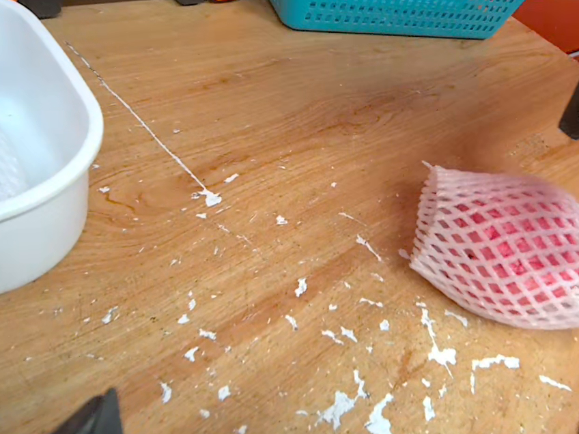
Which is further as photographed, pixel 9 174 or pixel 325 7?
pixel 325 7

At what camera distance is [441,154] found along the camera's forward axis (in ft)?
1.18

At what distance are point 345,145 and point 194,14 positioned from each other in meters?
0.19

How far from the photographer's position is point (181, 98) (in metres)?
0.34

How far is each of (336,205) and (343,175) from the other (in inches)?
1.14

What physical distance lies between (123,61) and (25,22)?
0.341 feet

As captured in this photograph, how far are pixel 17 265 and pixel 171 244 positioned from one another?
0.07 m

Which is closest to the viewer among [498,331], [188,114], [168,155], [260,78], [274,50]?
[498,331]

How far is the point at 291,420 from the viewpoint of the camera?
8.52 inches

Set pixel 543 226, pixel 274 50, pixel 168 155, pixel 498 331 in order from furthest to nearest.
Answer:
pixel 274 50 → pixel 168 155 → pixel 498 331 → pixel 543 226

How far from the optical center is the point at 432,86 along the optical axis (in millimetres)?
428

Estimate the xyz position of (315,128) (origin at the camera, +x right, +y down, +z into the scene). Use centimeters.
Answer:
(2.1, -6.5, 34.9)

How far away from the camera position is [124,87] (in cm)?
33.3

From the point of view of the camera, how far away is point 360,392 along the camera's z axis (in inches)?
9.03

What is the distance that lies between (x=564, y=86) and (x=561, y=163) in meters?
0.16

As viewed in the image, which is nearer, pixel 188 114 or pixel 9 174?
pixel 9 174

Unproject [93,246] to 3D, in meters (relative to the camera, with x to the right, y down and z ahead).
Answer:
(-0.096, 0.012, 0.253)

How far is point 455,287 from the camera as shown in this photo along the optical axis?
25.5cm

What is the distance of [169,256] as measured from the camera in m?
0.26

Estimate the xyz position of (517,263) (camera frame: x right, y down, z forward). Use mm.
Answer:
(122, 23, 235)

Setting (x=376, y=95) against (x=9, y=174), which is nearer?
(x=9, y=174)

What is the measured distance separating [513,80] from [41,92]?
1.453 feet

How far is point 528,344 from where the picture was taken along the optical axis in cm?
26.2
